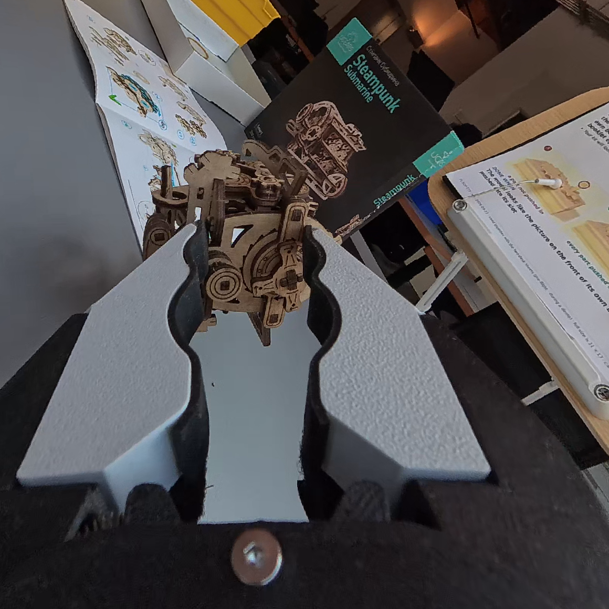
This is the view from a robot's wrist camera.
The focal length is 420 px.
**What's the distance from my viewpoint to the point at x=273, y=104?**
47 cm

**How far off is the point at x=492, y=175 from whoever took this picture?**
44 cm

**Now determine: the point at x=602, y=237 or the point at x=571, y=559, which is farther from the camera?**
the point at x=602, y=237

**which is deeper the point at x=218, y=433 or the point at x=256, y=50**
the point at x=256, y=50

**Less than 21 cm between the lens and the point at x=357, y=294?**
yes

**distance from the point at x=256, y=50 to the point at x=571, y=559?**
370 cm

